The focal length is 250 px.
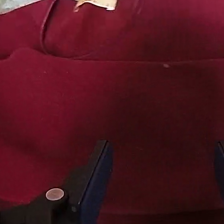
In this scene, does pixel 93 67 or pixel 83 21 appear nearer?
pixel 93 67

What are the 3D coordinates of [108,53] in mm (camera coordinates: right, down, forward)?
(-3, -45, 187)

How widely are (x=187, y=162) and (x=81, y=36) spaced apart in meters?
0.144

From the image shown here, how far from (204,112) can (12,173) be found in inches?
4.76

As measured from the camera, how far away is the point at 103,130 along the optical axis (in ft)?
0.480

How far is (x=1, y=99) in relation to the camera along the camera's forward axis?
0.176 metres

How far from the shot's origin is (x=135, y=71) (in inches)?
6.33

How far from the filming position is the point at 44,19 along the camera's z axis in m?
0.242

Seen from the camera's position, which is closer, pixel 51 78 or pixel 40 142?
pixel 40 142

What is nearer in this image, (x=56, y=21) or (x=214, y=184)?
(x=214, y=184)

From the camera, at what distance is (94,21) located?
0.218 meters

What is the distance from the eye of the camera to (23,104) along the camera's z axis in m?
0.169

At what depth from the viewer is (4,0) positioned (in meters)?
0.320

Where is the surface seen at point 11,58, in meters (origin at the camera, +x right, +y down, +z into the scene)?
(-0.088, -0.043, 0.196)

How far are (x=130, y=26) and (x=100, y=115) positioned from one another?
90mm

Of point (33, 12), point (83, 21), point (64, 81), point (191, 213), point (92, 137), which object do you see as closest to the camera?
point (191, 213)

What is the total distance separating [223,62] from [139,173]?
0.087 m

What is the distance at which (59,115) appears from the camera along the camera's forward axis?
0.159 m

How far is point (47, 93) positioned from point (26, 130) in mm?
31

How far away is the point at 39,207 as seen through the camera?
0.253 ft

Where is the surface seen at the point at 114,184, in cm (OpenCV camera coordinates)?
(0.1, 3.8, 12.7)

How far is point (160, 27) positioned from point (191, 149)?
0.350ft

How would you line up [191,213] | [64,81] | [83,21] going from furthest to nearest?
[83,21], [64,81], [191,213]
